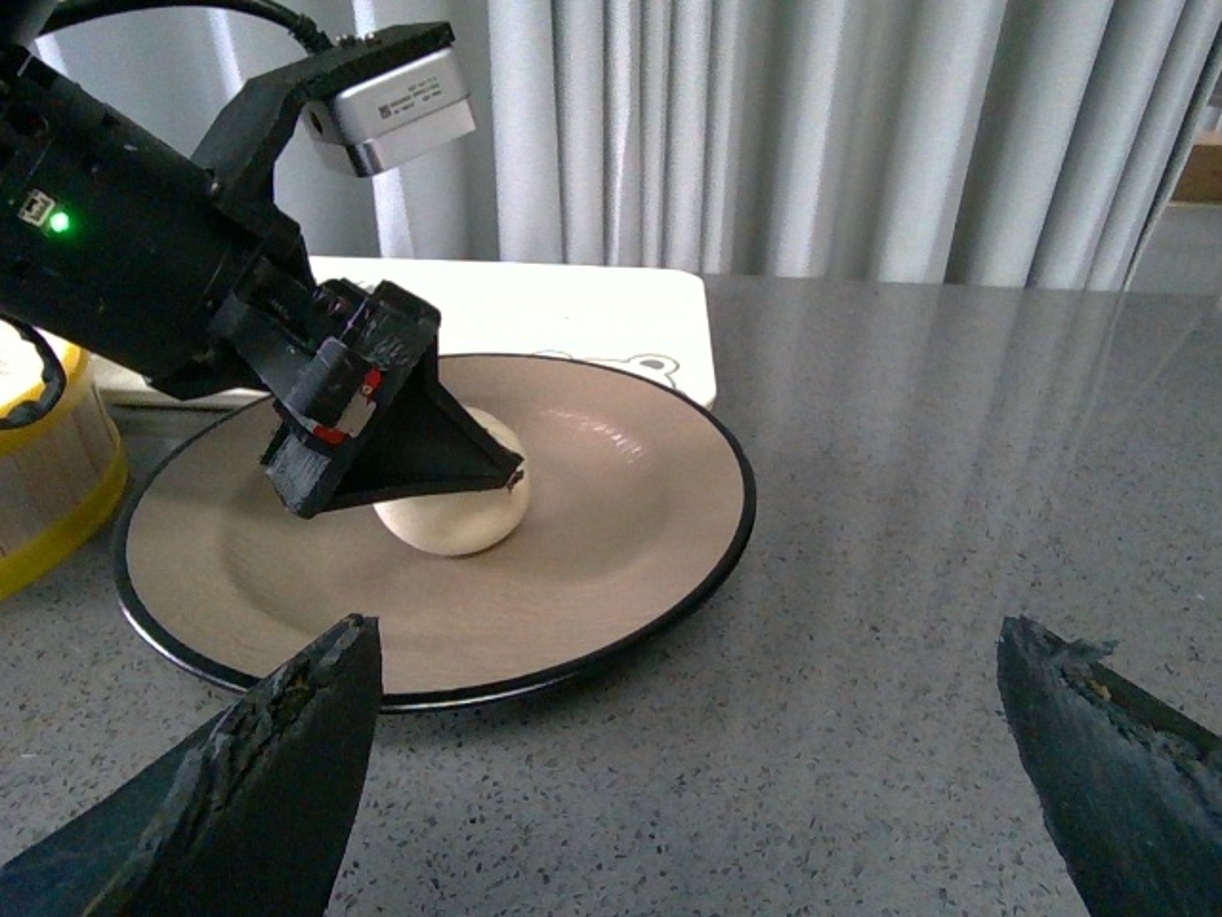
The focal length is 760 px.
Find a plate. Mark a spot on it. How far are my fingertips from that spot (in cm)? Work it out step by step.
Where the fingertips would meet: at (671, 639), depth ~ 10.0 cm
Plate: at (638, 520), depth ~ 29.5 cm
Ahead = object depth - fingertip depth = 29.5 - 10.0 = 19.5 cm
Right of the fingertips ~ 0.3 cm
Down from the fingertips ~ -0.2 cm
Total distance = sqrt(ahead**2 + right**2 + down**2) = sqrt(19.5**2 + 0.3**2 + (-0.2)**2) = 19.5 cm
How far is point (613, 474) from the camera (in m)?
0.325
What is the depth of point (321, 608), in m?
0.262
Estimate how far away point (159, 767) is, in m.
0.071
